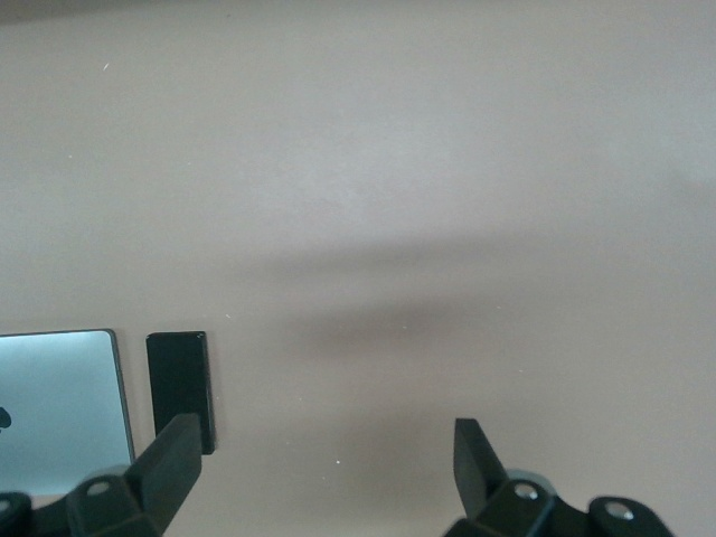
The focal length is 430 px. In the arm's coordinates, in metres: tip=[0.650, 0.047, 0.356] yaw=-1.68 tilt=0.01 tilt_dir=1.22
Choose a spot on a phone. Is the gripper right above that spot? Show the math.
Phone: pixel (177, 355)
Where the gripper would land: (352, 286)
Gap right in the picture ≈ -0.216 m
Gap up in the picture ≈ -0.082 m
Picture right, in the arm's axes = (cos(yaw), sin(yaw)) = (cos(-1.68), sin(-1.68)) = (-0.109, -0.994)
Picture up, in the arm's axes = (-sin(yaw), cos(yaw)) = (0.994, -0.109)
Move = gap right · picture right + gap up · picture up = -0.216 · (-0.109, -0.994) + (-0.082) · (0.994, -0.109) = (-0.058, 0.224) m
Target = tip + move = (0.650, 0.047) + (-0.058, 0.224) = (0.592, 0.271) m
Length of the move = √((-0.058)² + 0.224²) = 0.231 m
Lined up (within 0.02 m)? 0.231 ≥ 0.02, so no
